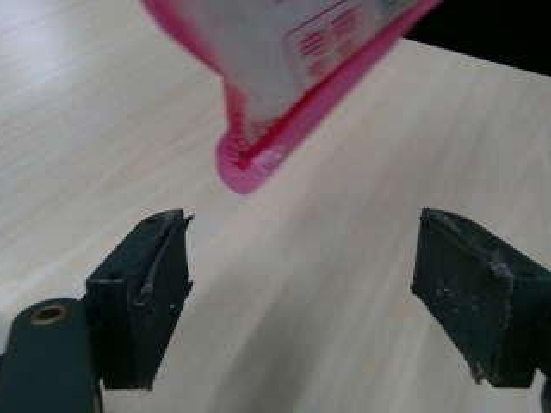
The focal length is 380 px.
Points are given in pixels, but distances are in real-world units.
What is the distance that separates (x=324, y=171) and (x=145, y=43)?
206 millimetres

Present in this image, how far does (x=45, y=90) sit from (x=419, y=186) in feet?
0.838

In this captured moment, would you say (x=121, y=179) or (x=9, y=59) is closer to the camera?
(x=121, y=179)

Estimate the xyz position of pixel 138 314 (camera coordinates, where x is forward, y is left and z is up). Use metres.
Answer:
(0.069, 0.026, -0.020)

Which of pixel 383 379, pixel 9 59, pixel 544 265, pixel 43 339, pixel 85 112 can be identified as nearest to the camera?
pixel 43 339

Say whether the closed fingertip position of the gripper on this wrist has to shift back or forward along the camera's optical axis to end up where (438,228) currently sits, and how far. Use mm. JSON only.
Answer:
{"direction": "back", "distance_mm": 23}

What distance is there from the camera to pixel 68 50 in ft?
0.983

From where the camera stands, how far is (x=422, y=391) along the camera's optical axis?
0.440 ft

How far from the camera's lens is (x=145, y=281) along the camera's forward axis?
74 millimetres

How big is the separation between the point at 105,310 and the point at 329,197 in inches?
5.73

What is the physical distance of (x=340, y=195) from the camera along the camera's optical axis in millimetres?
199

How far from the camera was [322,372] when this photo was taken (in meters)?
0.137

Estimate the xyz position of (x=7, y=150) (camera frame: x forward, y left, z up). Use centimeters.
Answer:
(21.4, 15.6, 3.3)

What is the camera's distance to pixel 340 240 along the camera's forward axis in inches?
7.04

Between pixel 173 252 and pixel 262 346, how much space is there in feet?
0.235

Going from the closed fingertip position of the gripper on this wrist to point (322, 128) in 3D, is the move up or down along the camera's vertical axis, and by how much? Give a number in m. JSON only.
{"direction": "up", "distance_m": 0.057}

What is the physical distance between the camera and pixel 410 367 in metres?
0.140

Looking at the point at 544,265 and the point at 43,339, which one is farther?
the point at 544,265

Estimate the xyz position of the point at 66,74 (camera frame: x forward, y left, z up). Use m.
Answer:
(0.274, 0.155, 0.098)

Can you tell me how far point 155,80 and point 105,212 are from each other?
0.130 meters

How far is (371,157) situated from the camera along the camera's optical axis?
221mm

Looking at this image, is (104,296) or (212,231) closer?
(104,296)

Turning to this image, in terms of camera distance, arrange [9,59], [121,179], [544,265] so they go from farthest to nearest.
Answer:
[9,59] > [121,179] > [544,265]

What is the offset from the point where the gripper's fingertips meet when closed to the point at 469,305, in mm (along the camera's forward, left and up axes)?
(-34, -33, -14)

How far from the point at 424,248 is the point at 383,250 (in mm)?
81

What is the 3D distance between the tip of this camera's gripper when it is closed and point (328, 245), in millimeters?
66

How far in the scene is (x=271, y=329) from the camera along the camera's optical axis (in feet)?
0.484
